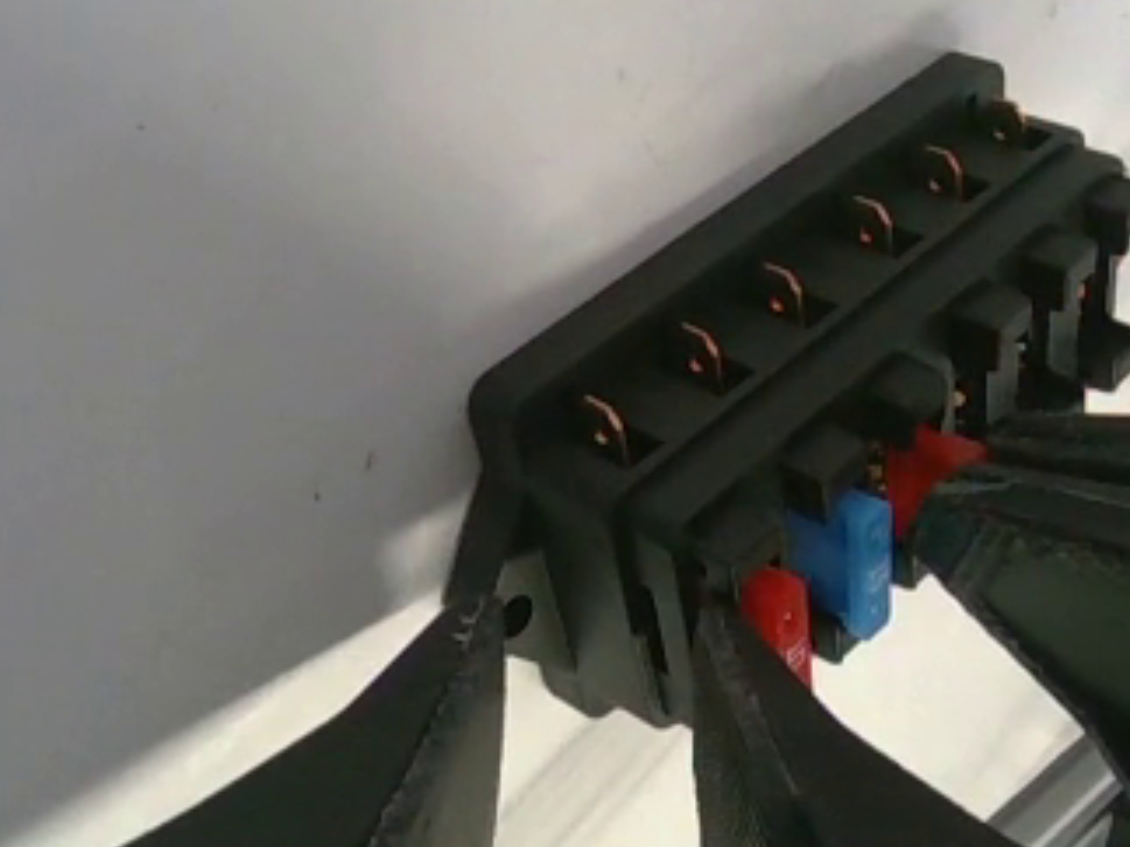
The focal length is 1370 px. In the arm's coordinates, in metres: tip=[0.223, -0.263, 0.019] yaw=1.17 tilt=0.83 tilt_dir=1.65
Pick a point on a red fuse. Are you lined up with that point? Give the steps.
Red fuse: pixel (778, 603)
Going straight down, the gripper lands at: (543, 614)
Offset right in the image ~ 0.006 m
Offset up in the image ~ 0.013 m
Image right, in the arm's axes = (cos(yaw), sin(yaw)) = (cos(1.17), sin(1.17)) = (0.390, 0.921)
Image up, in the arm's axes = (-sin(yaw), cos(yaw)) = (-0.921, 0.390)
Move = offset right * image right + offset up * image up = 0.006 * (0.390, 0.921) + 0.013 * (-0.921, 0.390) = (-0.010, 0.011) m
Goal = tip + move = (0.223, -0.263) + (-0.010, 0.011) = (0.213, -0.252) m
Length of the move = sqrt((-0.010)**2 + 0.011**2) = 0.015 m
Lined up (within 0.02 m)? 0.015 < 0.02, so yes
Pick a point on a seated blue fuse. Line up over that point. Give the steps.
Seated blue fuse: pixel (841, 551)
Going straight down, the gripper lands at: (543, 614)
Offset right in the image ~ 0.019 m
Offset up in the image ~ 0.012 m
Image right, in the arm's axes = (cos(yaw), sin(yaw)) = (cos(1.17), sin(1.17)) = (0.390, 0.921)
Image up, in the arm's axes = (-sin(yaw), cos(yaw)) = (-0.921, 0.390)
Move = offset right * image right + offset up * image up = 0.019 * (0.390, 0.921) + 0.012 * (-0.921, 0.390) = (-0.004, 0.022) m
Goal = tip + move = (0.223, -0.263) + (-0.004, 0.022) = (0.219, -0.241) m
Length of the move = sqrt((-0.004)**2 + 0.022**2) = 0.022 m
Lined up already (within 0.02 m)? 0.022 >= 0.02, so no
